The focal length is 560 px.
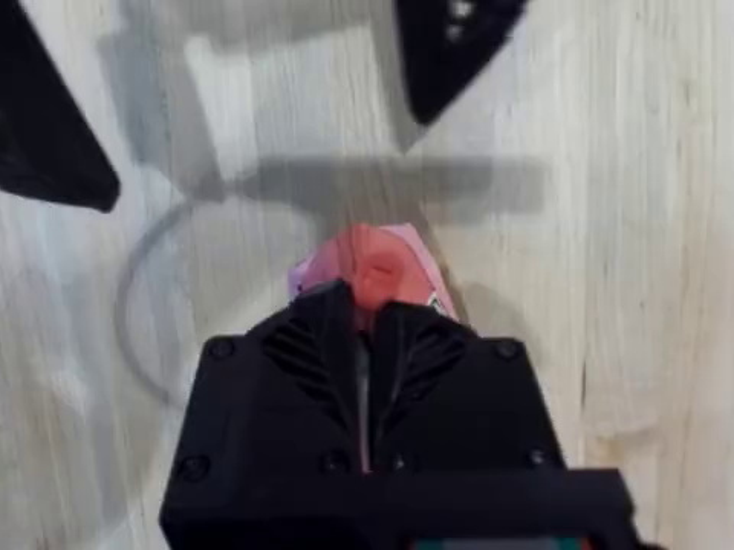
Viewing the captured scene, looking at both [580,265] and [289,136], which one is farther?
[580,265]

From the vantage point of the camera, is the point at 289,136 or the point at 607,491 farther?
the point at 289,136

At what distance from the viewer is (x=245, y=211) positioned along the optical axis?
1.016ft

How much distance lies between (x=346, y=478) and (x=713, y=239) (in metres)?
0.294

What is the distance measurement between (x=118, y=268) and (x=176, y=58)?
0.119 meters

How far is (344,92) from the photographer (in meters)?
0.299

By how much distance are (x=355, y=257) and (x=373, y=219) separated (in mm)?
101

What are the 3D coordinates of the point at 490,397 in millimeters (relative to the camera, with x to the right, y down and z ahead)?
(32, 32, 147)

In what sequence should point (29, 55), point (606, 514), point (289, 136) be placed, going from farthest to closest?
point (289, 136), point (29, 55), point (606, 514)

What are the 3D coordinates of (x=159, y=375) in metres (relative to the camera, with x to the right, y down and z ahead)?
(-0.121, 0.058, 0.326)

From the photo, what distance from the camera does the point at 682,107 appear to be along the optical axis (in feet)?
1.013

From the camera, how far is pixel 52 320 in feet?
1.040

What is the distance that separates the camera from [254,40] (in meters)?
0.292

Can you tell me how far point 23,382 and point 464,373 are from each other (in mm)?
285

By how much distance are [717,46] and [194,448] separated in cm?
33.1

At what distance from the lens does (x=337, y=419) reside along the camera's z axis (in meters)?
0.144

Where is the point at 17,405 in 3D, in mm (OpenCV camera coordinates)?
(-205, 77, 326)

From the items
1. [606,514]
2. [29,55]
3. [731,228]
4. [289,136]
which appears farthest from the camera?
[731,228]

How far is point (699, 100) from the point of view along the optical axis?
30.8 cm

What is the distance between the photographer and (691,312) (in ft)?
1.091

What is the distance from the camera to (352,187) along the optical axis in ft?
1.015

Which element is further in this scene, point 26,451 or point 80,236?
point 26,451

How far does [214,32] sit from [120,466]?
0.842 ft
